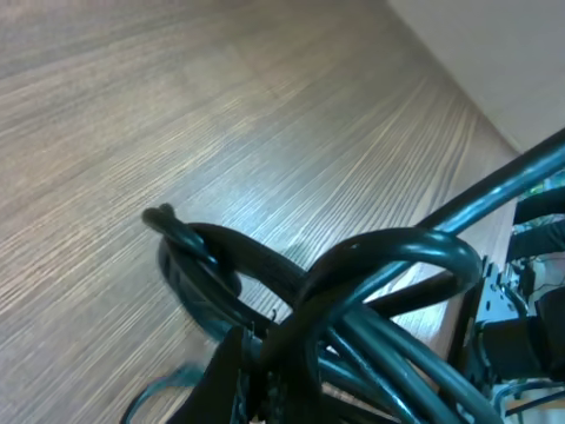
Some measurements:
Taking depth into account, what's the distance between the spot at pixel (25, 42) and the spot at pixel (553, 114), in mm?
Around 868 mm
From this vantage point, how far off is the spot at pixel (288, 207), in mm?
Around 408 mm
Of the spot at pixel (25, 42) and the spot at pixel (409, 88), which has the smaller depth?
The spot at pixel (25, 42)
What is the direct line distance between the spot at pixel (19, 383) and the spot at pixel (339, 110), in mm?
Around 462 mm
